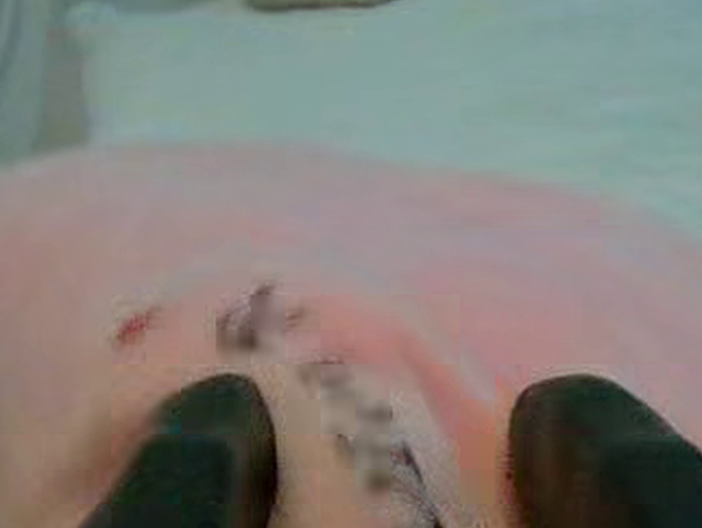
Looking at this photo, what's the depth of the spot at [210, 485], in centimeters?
7.0 centimeters

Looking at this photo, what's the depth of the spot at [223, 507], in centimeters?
6.8 centimeters

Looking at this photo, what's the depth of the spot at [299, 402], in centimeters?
11.2 centimeters

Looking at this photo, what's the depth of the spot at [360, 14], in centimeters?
96.8 centimeters

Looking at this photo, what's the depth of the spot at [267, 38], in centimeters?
94.1 centimeters

